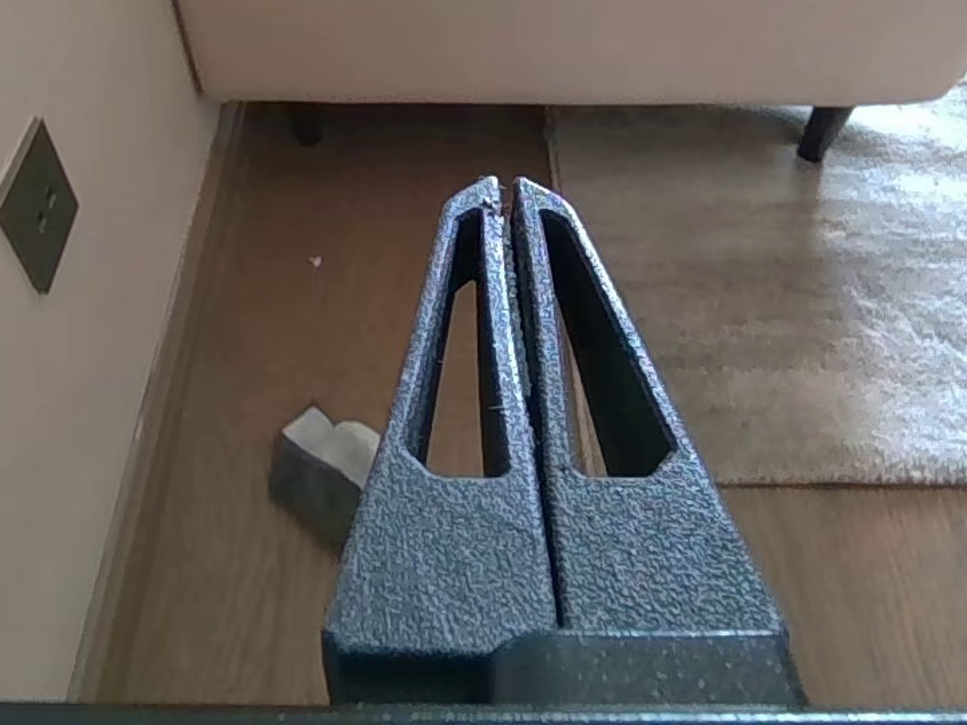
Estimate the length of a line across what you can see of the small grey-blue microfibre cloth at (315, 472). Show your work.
Actual size: about 10.1 cm
Endpoints: (299, 524), (332, 422)
Size in pixels = sqrt((332 - 299)^2 + (524 - 422)^2) = 107 px
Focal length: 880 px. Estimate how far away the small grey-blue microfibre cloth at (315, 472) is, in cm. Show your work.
Distance from the camera = focal length * actual size / size in pixels = 880 * 10.1 / 107 = 83.1 cm
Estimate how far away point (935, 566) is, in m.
0.78
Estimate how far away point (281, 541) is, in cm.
79.0
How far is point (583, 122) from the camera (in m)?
1.14
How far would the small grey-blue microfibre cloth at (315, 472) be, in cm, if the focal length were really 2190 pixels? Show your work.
Distance from the camera = focal length * actual size / size in pixels = 2190 * 10.1 / 107 = 206.7 cm
